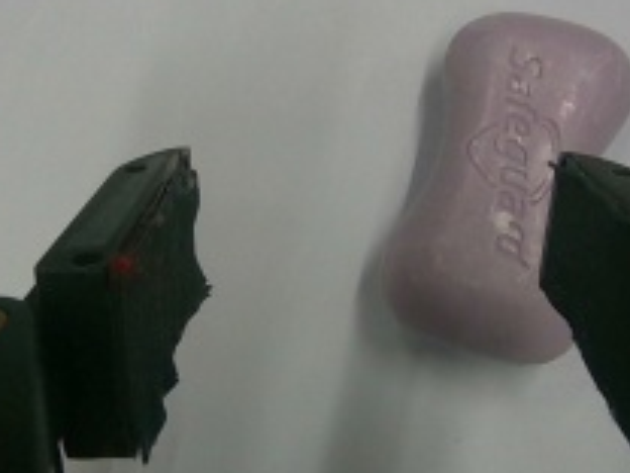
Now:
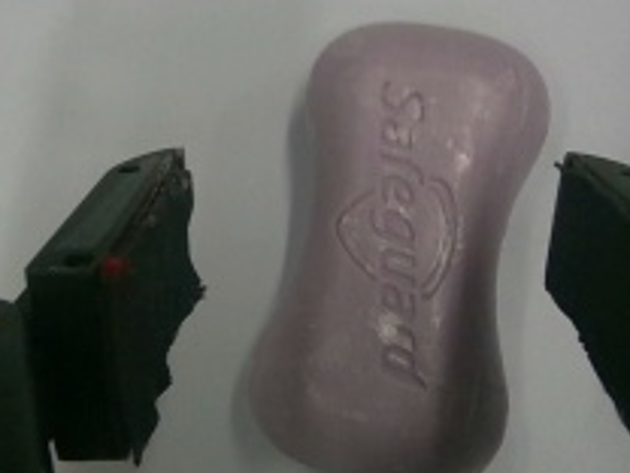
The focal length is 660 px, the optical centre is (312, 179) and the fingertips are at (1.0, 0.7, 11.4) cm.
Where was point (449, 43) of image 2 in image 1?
[563, 28]
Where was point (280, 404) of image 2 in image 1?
[410, 271]
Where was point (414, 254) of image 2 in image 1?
[526, 171]
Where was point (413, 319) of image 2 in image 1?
[522, 218]
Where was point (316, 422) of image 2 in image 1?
[439, 288]
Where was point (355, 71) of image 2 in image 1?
[490, 39]
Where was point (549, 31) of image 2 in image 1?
out of view
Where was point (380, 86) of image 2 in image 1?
[508, 50]
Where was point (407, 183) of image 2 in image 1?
[524, 120]
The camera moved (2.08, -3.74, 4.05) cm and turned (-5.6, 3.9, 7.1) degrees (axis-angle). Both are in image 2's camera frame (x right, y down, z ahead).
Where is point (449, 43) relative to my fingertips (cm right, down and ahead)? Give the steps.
Match in image 1: (563, 28)
Lens distortion: small
Without the rotation = (563, 28) rotated by (5.6, -3.9, -7.1) degrees = (495, -65)
Disparity in y = -65 - 43 = -108 px
Pixels from centre = -65 - 179 = -244 px
Depth = (focal length * move down - pixels from centre * move ahead) / disparity = (660 * (-3.74) - (-244) * 4.05) / (-108) = (-2468.4 - (-988.2)) / (-108) = -1480.2 / (-108) = 13.7 cm
Right of the camera = (x - centre x) * depth / focal length = (449 - 312) * 13.7 / 660 = 2.8 cm
Down from the camera = (y - centre y) * depth / focal length = (43 - 179) * 13.7 / 660 = -2.8 cm
From the fingertips = (right, down, depth) - fingertips = (2.8, -2.8, 13.7) - (1.0, 0.7, 11.4) = (1.8, -3.5, 2.3) cm
Between the fingers? no
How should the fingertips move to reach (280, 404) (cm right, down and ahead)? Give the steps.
Match in image 1: (410, 271)
Lens distortion: small
Without the rotation = (410, 271) rotated by (5.6, -3.9, -7.1) degrees = (370, 196)
Disparity in y = 196 - 404 = -208 px
Pixels from centre = 196 - 179 = 17 px
Depth = (focal length * move down - pixels from centre * move ahead) / disparity = (660 * (-3.74) - 17 * 4.05) / (-208) = (-2468.4 - 68.85) / (-208) = -2537.25 / (-208) = 12.2 cm
Right of the camera = (x - centre x) * depth / focal length = (280 - 312) * 12.2 / 660 = -0.6 cm
Down from the camera = (y - centre y) * depth / focal length = (404 - 179) * 12.2 / 660 = 4.2 cm
From the fingertips = (right, down, depth) - fingertips = (-0.6, 4.2, 12.2) - (1.0, 0.7, 11.4) = (-1.6, 3.5, 0.8) cm
Between the fingers? no
